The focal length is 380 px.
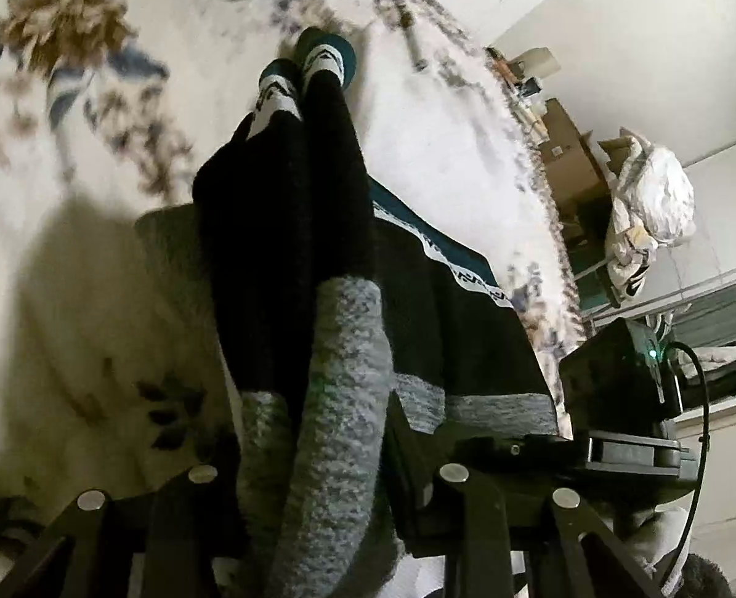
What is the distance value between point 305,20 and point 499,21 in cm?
132.9

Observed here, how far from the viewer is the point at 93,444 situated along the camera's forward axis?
0.156 meters

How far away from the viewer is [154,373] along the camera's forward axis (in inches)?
7.66

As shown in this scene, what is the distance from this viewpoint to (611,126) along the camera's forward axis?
1.818 meters

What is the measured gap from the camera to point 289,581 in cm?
6.4

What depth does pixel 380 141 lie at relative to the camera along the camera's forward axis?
255 millimetres

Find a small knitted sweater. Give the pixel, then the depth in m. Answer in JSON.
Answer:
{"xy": [298, 230], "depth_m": 0.087}

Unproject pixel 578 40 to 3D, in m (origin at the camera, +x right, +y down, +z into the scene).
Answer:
(1.074, -1.243, 1.309)

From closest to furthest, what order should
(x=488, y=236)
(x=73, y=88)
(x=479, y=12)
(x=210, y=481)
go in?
(x=210, y=481) → (x=73, y=88) → (x=488, y=236) → (x=479, y=12)

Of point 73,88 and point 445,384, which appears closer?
point 445,384

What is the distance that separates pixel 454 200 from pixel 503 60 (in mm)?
1634

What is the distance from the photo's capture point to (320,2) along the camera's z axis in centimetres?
47.1

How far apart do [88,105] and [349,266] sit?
0.261 metres

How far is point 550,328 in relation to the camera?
0.635 metres

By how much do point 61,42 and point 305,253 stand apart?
1.049 ft

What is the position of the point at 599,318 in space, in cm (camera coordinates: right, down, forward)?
(167.9, 13.5, 234.8)

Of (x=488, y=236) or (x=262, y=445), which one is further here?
(x=488, y=236)

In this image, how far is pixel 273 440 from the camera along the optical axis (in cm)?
8.1

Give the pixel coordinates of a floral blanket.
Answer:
(13, 69)

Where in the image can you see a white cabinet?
(722, 230)
